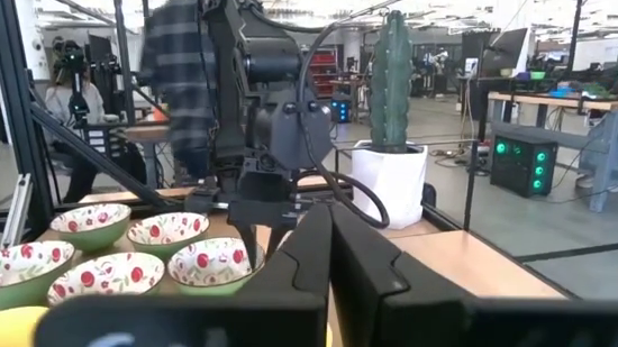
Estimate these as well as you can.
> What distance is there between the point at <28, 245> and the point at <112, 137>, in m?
1.900
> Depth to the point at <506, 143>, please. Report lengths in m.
3.500
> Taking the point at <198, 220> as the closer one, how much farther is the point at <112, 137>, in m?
1.584
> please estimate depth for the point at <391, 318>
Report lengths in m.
0.058
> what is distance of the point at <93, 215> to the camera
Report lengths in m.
0.701
